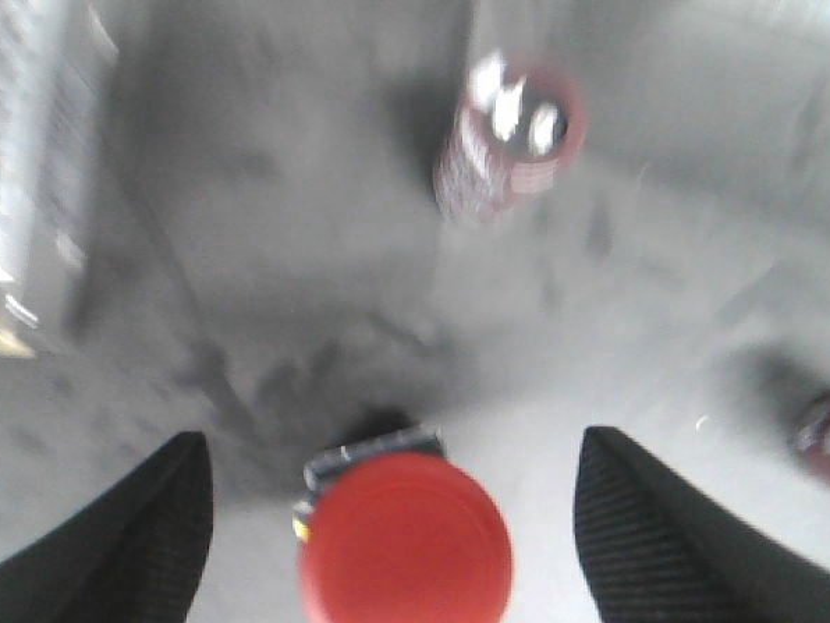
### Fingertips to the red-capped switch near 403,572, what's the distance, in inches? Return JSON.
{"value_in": 0.9}

